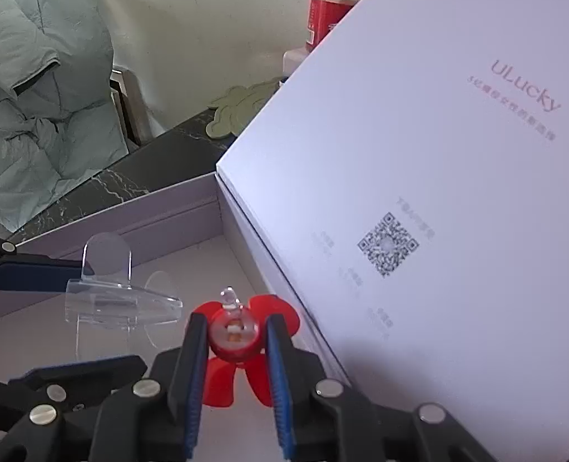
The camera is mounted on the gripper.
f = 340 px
The grey-green jacket @ x=10, y=89 is at a depth of 0.432 meters.
Looking through the camera, pixel x=486, y=37 is about 0.117 meters away.
The distance of the grey-green jacket @ x=10, y=89 from pixel x=286, y=60 is about 0.509 meters.
